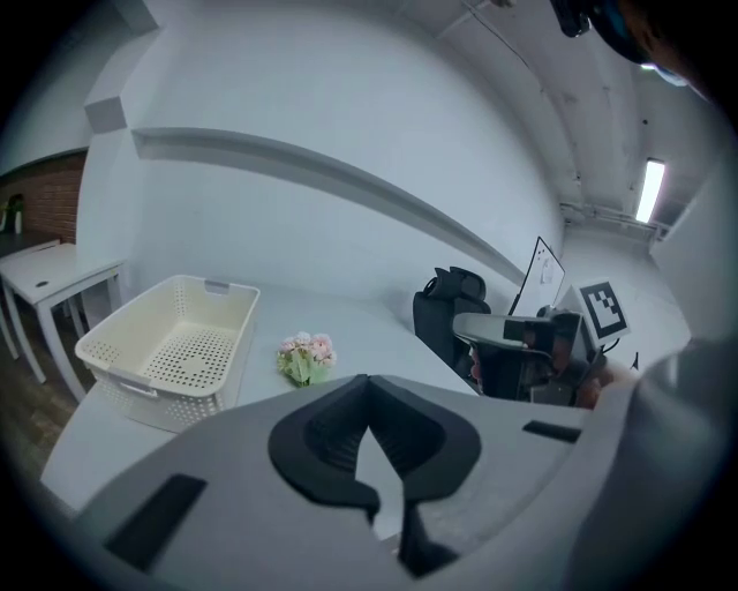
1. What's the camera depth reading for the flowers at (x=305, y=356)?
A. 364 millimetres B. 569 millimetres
A. 364 millimetres
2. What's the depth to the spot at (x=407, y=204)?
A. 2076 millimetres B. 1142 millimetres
B. 1142 millimetres
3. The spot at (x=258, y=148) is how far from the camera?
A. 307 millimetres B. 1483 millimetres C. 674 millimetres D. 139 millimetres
C. 674 millimetres
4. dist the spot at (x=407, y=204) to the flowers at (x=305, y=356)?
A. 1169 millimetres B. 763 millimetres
A. 1169 millimetres
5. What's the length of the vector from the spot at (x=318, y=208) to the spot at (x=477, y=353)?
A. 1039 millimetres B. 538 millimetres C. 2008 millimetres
A. 1039 millimetres
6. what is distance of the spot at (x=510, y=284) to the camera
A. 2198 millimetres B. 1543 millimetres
A. 2198 millimetres
